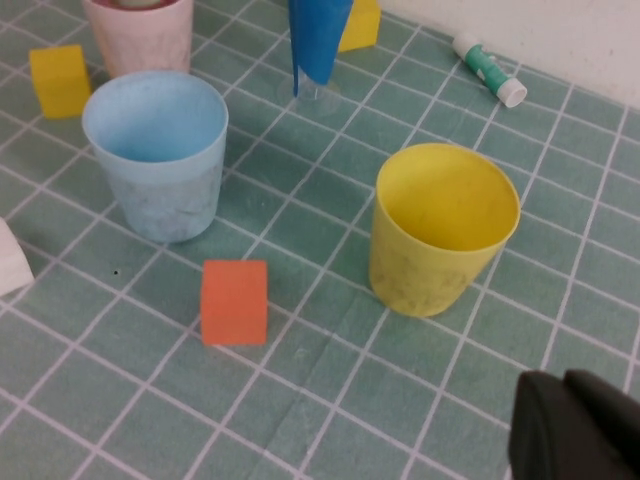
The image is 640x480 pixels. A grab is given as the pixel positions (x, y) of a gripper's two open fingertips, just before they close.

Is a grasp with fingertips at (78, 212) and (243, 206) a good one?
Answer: No

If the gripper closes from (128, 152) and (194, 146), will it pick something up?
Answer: No

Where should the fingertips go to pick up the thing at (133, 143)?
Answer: [[81, 155], [236, 144]]

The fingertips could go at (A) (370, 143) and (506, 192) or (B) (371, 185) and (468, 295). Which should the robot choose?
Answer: B

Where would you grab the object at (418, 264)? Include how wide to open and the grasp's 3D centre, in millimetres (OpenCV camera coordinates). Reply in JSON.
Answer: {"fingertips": [[360, 200], [507, 259]], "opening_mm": 90, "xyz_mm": [70, -11, 351]}

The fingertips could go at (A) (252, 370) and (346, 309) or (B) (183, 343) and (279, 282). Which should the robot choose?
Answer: B

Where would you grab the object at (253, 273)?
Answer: [[184, 311], [282, 312]]

